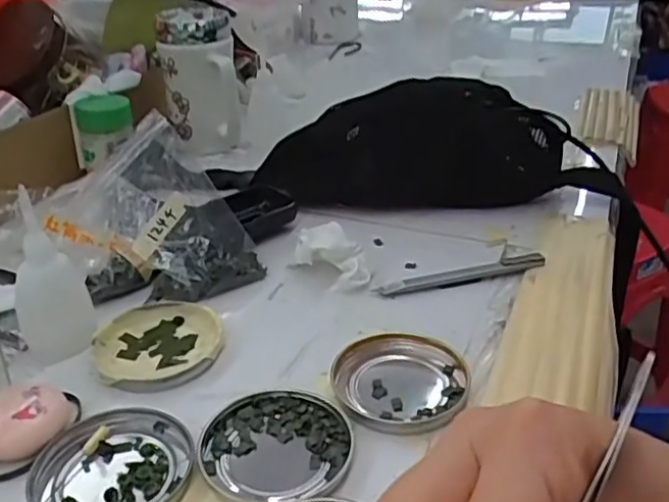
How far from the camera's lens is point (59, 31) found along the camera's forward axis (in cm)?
61.9

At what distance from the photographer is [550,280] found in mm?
488

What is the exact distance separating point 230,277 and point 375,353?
12.8 cm

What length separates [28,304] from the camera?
0.416 m

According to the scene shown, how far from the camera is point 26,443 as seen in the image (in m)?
0.351

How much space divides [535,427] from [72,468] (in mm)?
275

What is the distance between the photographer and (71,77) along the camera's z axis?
0.645m

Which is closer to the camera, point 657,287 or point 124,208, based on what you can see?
point 124,208

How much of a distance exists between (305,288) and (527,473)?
35.5 cm

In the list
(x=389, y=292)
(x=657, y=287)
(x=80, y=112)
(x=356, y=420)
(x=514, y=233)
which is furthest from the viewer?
(x=657, y=287)

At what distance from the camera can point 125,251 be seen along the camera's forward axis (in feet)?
1.583

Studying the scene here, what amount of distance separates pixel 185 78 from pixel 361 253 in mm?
299

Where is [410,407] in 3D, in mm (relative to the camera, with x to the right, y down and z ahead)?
(43, 89, 383)

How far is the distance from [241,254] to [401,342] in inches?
5.59

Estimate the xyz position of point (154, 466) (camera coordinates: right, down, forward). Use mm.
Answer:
(-93, 112, 350)

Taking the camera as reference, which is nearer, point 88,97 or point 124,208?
point 124,208

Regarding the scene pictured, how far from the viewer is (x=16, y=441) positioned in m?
0.349

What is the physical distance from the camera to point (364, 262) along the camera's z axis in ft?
1.642

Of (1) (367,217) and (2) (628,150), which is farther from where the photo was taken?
(2) (628,150)

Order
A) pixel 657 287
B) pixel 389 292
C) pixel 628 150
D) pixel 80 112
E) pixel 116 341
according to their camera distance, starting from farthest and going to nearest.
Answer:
1. pixel 657 287
2. pixel 628 150
3. pixel 80 112
4. pixel 389 292
5. pixel 116 341

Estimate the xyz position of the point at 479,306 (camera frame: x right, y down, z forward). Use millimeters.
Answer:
(101, 39, 468)

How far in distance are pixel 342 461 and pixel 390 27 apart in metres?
1.127

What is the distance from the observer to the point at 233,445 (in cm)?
36.2
